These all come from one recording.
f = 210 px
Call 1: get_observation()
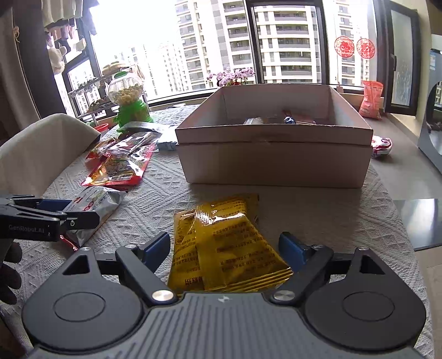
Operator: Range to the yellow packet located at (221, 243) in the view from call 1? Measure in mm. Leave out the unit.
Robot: 137
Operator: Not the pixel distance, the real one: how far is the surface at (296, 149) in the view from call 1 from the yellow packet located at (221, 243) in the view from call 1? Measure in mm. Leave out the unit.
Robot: 108
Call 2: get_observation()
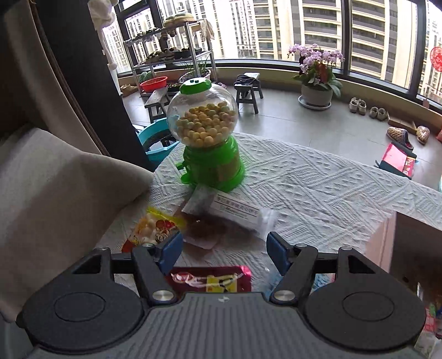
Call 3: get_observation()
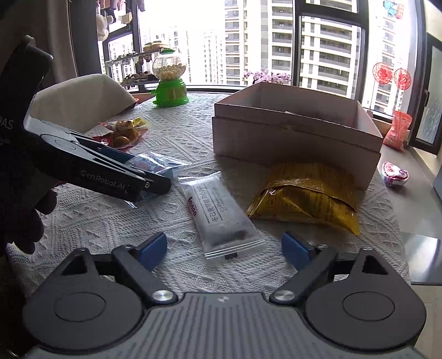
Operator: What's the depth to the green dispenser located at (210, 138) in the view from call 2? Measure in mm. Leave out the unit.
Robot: 233
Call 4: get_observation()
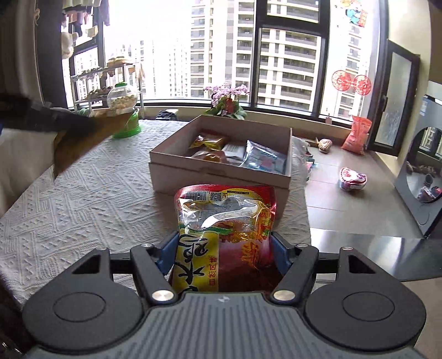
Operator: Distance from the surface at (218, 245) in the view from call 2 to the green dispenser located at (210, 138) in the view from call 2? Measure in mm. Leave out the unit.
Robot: 123
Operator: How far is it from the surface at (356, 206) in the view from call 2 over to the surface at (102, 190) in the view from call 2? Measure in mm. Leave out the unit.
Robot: 339
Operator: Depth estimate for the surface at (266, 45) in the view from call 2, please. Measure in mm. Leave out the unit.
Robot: 1625
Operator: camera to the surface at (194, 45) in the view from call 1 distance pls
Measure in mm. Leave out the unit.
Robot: 1813
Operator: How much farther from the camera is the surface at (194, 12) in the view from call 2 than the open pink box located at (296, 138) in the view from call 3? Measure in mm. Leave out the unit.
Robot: 1357
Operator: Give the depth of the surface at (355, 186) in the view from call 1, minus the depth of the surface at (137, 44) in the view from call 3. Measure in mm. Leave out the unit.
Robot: -1845
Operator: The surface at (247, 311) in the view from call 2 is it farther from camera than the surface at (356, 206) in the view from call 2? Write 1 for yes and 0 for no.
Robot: 0
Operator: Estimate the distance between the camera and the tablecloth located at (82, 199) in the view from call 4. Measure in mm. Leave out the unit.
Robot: 289
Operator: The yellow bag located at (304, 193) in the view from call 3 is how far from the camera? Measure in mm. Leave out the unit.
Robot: 165
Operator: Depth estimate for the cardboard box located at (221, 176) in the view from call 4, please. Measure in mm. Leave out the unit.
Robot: 262
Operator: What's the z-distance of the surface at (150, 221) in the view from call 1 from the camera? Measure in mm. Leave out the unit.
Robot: 199
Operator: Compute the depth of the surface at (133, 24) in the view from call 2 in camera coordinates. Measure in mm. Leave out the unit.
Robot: 1864
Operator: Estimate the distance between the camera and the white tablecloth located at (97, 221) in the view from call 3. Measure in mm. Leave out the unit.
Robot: 175
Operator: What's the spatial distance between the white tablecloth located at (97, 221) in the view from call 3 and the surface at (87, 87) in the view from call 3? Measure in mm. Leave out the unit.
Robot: 353
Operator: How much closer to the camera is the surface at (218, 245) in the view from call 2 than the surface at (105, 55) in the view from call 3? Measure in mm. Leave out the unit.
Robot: 2049
